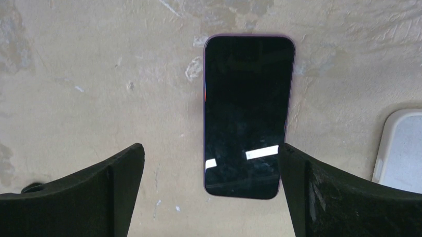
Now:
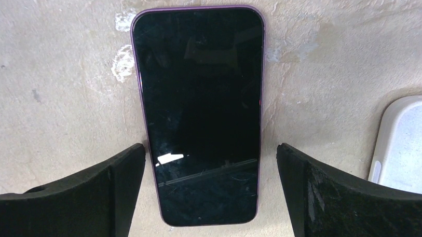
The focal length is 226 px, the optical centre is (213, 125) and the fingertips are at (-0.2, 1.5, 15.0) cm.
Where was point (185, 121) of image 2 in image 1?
[232, 112]
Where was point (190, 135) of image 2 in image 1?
[234, 123]
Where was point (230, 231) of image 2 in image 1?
[255, 208]
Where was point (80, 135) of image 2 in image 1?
[155, 116]
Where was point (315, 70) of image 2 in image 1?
[331, 83]
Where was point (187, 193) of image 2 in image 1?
[225, 168]
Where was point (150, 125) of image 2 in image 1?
[206, 113]
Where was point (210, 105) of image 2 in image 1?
[251, 102]
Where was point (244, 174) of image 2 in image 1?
[271, 157]
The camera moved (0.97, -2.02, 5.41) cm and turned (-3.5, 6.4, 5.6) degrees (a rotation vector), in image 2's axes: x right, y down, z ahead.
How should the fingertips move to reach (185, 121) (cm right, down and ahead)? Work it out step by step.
In image 1: (232, 112)
Lens distortion: small
Corrected for the turn = (232, 112) rotated by (3.5, -6.4, -5.6) degrees = (205, 98)
Parallax in y = 98 - 121 = -23 px
Pixels from centre = 98 - 125 = -27 px
Depth = (focal length * move down - pixels from centre * move ahead) / parallax = (226 * (-2.02) - (-27) * 5.41) / (-23) = (-456.52 - (-146.07)) / (-23) = -310.45 / (-23) = 13.5 cm
Right of the camera = (x - centre x) * depth / focal length = (185 - 213) * 13.5 / 226 = -1.7 cm
Down from the camera = (y - centre y) * depth / focal length = (121 - 125) * 13.5 / 226 = -0.2 cm
From the fingertips = (right, down, depth) - fingertips = (-1.7, -0.2, 13.5) - (-0.2, 1.5, 15.0) = (-1.5, -1.7, -1.5) cm
Would closing now pinch that exact spot? no
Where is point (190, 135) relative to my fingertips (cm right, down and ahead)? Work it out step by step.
In image 1: (234, 123)
Lens distortion: small
Corrected for the turn = (234, 123) rotated by (3.5, -6.4, -5.6) degrees = (208, 108)
Parallax in y = 108 - 135 = -27 px
Pixels from centre = 108 - 125 = -17 px
Depth = (focal length * move down - pixels from centre * move ahead) / parallax = (226 * (-2.02) - (-17) * 5.41) / (-27) = (-456.52 - (-91.97)) / (-27) = -364.55 / (-27) = 13.5 cm
Right of the camera = (x - centre x) * depth / focal length = (190 - 213) * 13.5 / 226 = -1.4 cm
Down from the camera = (y - centre y) * depth / focal length = (135 - 125) * 13.5 / 226 = 0.6 cm
From the fingertips = (right, down, depth) - fingertips = (-1.4, 0.6, 13.5) - (-0.2, 1.5, 15.0) = (-1.2, -0.9, -1.5) cm
Would closing now pinch that exact spot? maybe
